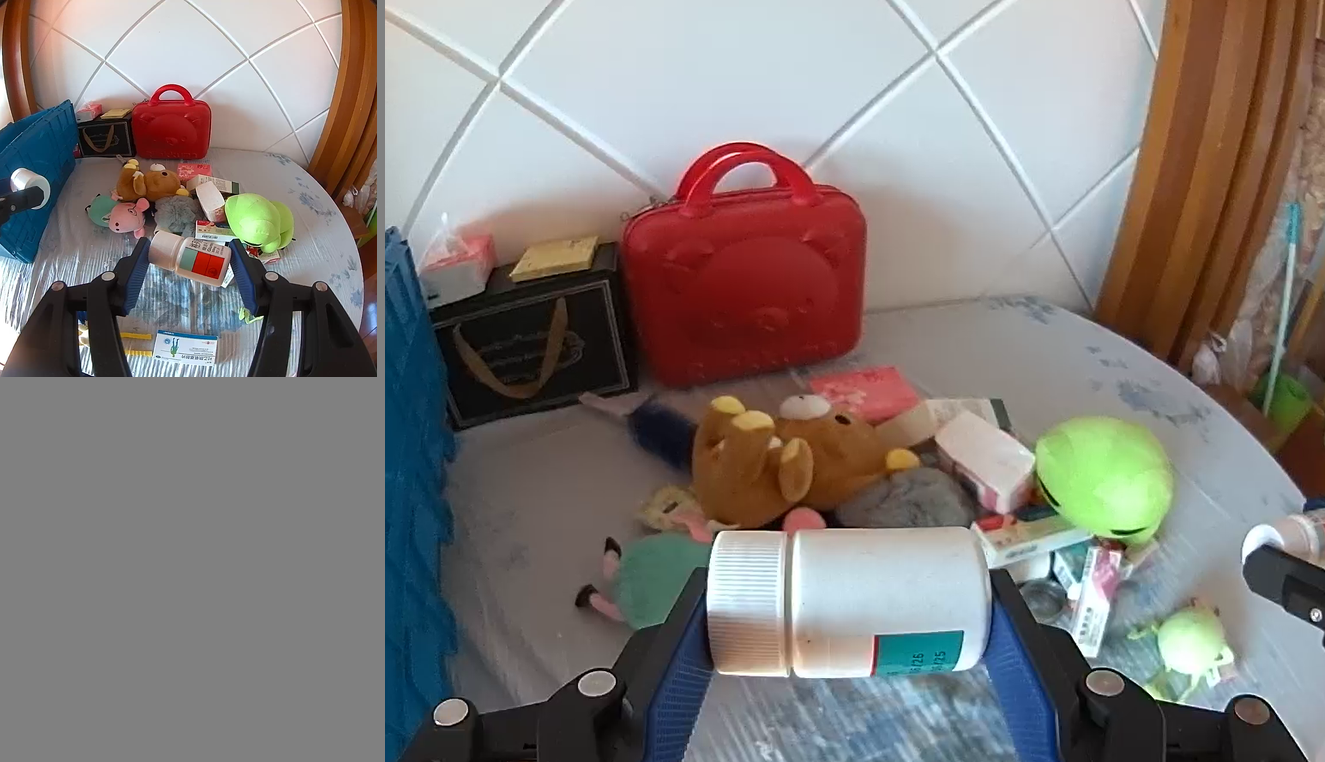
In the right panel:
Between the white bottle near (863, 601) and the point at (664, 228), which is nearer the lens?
The white bottle near (863, 601)
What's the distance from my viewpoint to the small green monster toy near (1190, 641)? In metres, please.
0.367 m
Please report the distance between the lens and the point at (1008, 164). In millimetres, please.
833 mm
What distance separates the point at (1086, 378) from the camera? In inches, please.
30.6 in
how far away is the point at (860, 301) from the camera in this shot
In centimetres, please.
70.1 cm
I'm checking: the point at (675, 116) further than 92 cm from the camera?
No
